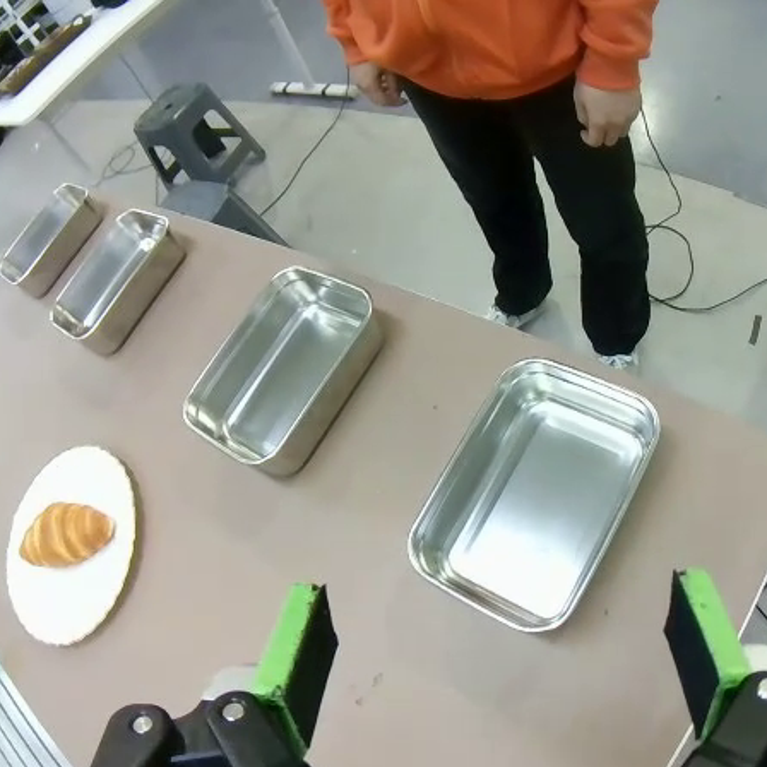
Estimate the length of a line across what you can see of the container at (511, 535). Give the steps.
Real size ≈ 13.0 cm
Edge pixels: (458, 448), (614, 532)
Size in pixels = √((614 - 458)² + (532 - 448)²) = 177 px
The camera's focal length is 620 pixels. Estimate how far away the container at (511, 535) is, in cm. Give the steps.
Depth = focal length · real size / size in pixels = 620 · 13.0 / 177 = 45.5 cm
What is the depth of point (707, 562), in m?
0.422
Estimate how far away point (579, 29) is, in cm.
63.2
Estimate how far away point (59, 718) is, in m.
0.484
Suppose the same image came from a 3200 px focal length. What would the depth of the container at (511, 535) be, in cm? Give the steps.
Depth = focal length · real size / size in pixels = 3200 · 13.0 / 177 = 235.0 cm
